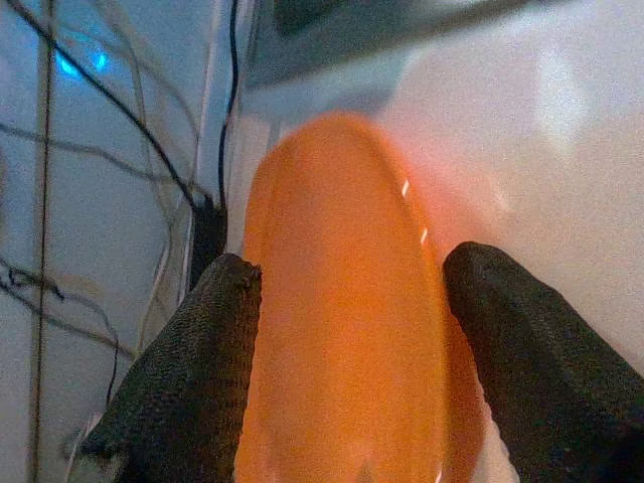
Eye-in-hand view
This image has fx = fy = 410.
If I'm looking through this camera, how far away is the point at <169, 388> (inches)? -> Approx. 2.4 inches.
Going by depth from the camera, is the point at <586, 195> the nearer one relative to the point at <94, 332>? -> Yes.
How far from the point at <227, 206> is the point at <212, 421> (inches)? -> Approx. 15.2 inches.
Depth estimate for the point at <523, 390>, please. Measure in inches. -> Approx. 2.8 inches.
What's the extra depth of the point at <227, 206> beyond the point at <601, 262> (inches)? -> Approx. 14.3 inches.
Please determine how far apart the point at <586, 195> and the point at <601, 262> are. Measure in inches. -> Approx. 0.6 inches.
